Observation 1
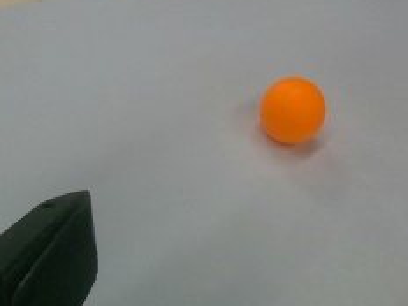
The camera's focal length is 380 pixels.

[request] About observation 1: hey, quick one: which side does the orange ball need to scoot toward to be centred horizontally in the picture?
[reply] left
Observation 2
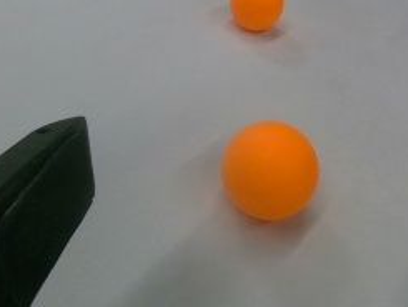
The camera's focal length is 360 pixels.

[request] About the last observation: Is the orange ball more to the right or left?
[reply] right
